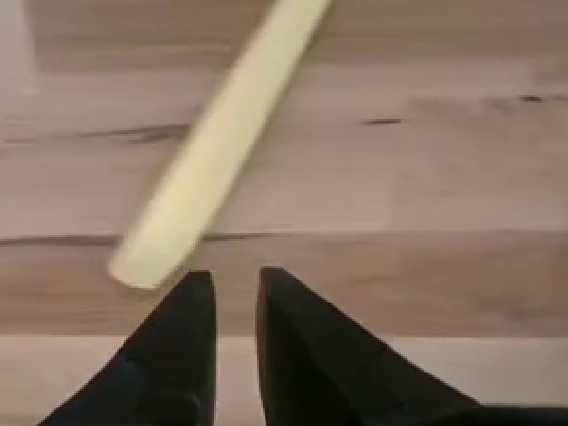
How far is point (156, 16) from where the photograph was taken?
0.533 ft

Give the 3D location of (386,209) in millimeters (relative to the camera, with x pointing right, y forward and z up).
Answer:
(30, 201, 1)

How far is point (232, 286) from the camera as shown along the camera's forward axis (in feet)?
0.704

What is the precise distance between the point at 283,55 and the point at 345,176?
45 millimetres

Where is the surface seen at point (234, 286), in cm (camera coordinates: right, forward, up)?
(-1.8, 21.5, -2.5)

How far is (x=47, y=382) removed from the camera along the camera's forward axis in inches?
9.31

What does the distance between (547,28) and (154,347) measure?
14.3cm

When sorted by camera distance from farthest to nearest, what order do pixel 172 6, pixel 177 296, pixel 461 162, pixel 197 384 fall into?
pixel 461 162, pixel 172 6, pixel 177 296, pixel 197 384

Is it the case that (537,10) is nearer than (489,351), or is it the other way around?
(537,10)

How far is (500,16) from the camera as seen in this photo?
0.170 metres

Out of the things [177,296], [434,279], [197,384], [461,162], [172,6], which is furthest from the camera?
[434,279]

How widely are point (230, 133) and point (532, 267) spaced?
0.108m

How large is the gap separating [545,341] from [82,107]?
17.4 cm

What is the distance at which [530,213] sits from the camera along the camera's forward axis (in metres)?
0.206

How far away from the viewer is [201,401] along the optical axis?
6.3 cm

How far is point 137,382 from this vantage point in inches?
2.55

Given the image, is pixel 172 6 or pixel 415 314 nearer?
pixel 172 6

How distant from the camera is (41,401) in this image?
0.797ft

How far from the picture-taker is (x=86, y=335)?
0.735 ft

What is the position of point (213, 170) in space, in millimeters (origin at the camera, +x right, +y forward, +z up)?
(-21, 180, 12)

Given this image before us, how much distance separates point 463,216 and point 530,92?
0.042 metres

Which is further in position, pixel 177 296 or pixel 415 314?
pixel 415 314
